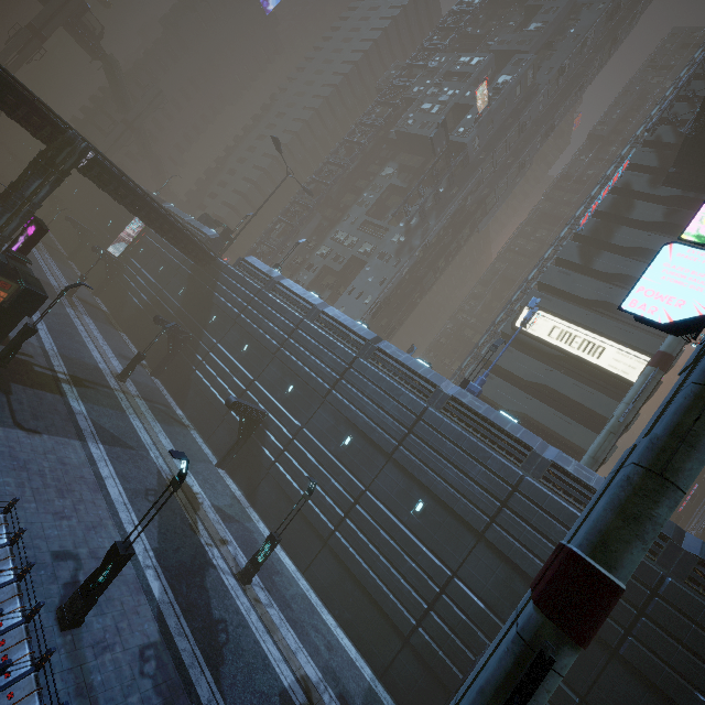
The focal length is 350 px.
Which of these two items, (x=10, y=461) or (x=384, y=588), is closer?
(x=10, y=461)

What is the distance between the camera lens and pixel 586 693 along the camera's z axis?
46.1 ft

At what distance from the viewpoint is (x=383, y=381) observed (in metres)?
22.4

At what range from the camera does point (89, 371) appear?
935 inches

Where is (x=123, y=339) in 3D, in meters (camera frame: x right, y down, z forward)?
(-22.23, -1.23, 34.28)

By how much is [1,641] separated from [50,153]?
30.5 m

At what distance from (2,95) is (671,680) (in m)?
43.1

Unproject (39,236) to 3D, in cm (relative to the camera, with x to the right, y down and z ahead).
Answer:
(-1974, -732, 2220)

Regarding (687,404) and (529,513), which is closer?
(687,404)

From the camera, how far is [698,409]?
586 cm

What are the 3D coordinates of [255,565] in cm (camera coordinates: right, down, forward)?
(-444, 971, 1606)

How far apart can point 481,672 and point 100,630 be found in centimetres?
1074

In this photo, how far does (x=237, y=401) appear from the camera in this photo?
22.2 m

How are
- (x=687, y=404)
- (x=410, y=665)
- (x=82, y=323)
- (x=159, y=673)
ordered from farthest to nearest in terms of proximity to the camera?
(x=82, y=323)
(x=410, y=665)
(x=159, y=673)
(x=687, y=404)

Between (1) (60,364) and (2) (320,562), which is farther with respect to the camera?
(1) (60,364)

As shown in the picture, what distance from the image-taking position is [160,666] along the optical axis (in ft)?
34.5

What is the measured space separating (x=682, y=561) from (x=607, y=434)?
617 centimetres

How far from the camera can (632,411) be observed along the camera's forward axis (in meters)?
19.0

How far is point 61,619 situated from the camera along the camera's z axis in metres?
9.69

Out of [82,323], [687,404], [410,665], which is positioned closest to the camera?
[687,404]

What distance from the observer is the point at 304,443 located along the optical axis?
75.3 feet

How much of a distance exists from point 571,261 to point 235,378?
1247 inches

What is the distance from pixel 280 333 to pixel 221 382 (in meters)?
6.14
